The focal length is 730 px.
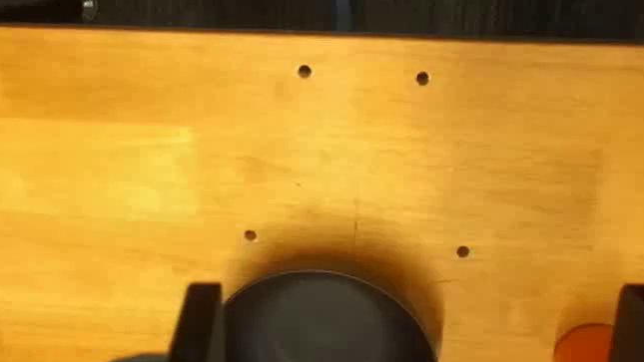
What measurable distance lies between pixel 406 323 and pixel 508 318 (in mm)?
78

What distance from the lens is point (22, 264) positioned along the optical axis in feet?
1.980

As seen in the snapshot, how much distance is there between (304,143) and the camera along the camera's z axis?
0.532 meters

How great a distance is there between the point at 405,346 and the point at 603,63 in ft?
0.804

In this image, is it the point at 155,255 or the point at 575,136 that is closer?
the point at 575,136

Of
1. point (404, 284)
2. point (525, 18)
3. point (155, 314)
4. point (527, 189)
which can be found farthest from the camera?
point (525, 18)

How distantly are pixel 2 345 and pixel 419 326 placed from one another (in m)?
0.382

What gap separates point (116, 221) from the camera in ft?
1.890

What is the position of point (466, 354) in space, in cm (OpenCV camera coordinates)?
(11.3, 13.7, 57.3)

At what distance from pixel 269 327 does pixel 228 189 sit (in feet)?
0.385

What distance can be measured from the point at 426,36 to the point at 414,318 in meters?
0.190

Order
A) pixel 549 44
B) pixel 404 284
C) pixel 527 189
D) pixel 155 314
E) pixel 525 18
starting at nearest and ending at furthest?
pixel 549 44 < pixel 527 189 < pixel 404 284 < pixel 155 314 < pixel 525 18

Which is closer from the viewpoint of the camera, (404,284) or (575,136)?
(575,136)

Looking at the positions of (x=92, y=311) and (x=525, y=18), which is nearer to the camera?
(x=92, y=311)

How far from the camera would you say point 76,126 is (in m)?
0.552

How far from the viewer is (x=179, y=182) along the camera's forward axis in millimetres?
557

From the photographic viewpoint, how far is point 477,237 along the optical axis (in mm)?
539

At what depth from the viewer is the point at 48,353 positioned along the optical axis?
63.2cm

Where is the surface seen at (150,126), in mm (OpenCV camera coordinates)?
(-128, -41, 544)

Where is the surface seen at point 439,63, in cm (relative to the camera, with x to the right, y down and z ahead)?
(7.8, -7.8, 50.1)

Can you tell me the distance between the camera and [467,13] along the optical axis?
1350 millimetres

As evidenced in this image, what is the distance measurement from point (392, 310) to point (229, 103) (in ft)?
0.650

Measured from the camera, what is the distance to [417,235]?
0.544 m
